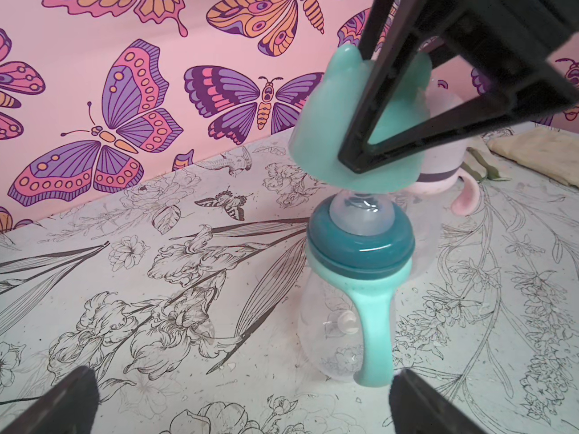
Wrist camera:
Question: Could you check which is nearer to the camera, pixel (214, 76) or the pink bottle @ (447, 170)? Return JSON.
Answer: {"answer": "pink bottle @ (447, 170)"}

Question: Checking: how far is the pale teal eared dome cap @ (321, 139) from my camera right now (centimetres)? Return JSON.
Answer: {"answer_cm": 16.2}

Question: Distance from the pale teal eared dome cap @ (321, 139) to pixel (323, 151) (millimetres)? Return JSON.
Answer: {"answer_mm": 6}

